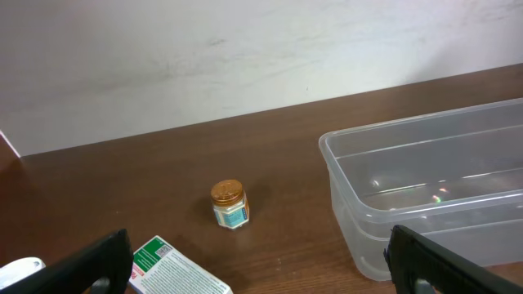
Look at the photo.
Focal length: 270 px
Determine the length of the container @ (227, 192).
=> Roughly 6.0 cm
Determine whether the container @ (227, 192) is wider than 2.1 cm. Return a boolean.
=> True
